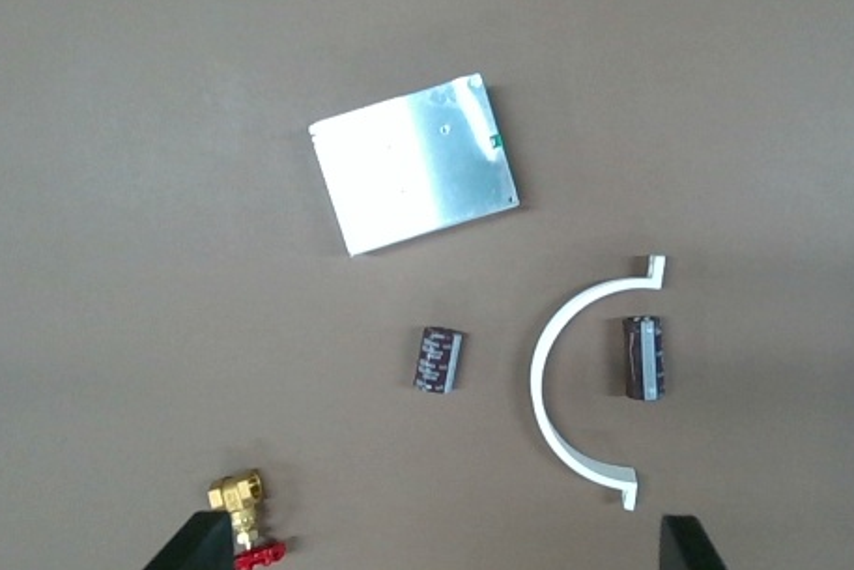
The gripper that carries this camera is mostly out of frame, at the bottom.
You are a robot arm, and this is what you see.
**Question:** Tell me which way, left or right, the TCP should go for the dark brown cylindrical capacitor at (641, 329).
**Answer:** Right.

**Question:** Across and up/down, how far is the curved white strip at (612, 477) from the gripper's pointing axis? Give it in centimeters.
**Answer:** You'd move 10.3 cm to the right and 12.6 cm down.

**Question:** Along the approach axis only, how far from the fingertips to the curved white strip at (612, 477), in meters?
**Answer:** 0.391 m.

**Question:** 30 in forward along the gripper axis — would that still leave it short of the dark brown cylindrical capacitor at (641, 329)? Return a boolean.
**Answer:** False

